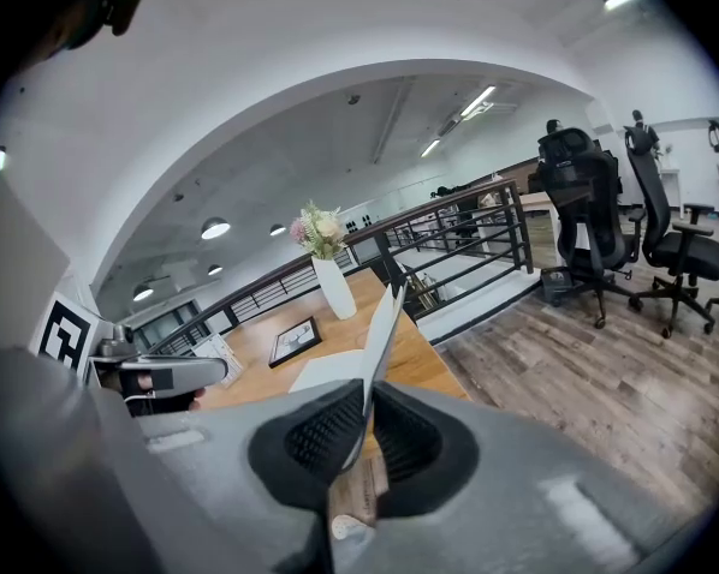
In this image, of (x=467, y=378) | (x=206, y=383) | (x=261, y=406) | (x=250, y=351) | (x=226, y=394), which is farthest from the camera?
(x=467, y=378)

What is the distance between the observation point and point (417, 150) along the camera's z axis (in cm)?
531.7

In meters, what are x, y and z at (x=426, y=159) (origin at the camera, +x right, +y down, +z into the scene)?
(2.333, -4.569, 5.483)

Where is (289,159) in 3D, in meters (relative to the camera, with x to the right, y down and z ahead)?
(-1.665, -3.006, 3.645)

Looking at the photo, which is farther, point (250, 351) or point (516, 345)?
point (516, 345)

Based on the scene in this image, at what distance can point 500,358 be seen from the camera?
90.2 centimetres

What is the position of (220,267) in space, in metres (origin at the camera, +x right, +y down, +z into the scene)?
(-4.891, -0.713, 5.555)

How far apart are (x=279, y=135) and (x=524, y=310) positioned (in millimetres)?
4526

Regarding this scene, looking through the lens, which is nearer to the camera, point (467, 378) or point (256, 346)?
point (256, 346)

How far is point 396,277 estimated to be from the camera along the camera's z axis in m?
1.31

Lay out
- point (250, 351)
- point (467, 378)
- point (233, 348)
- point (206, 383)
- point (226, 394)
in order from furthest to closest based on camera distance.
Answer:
point (467, 378) → point (233, 348) → point (250, 351) → point (226, 394) → point (206, 383)

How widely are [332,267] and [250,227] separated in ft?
20.06

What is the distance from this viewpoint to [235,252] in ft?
18.08

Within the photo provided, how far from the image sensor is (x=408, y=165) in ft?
18.19

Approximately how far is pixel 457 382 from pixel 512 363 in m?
1.05

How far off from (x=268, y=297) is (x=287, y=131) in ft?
17.50

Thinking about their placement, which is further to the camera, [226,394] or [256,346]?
[256,346]

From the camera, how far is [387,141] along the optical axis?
4.37m

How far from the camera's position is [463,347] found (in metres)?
1.14

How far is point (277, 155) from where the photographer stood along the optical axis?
3.32 metres

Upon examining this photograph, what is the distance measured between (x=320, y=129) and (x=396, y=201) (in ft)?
12.06

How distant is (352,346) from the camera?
1.259 feet

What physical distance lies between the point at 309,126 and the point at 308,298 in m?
3.85
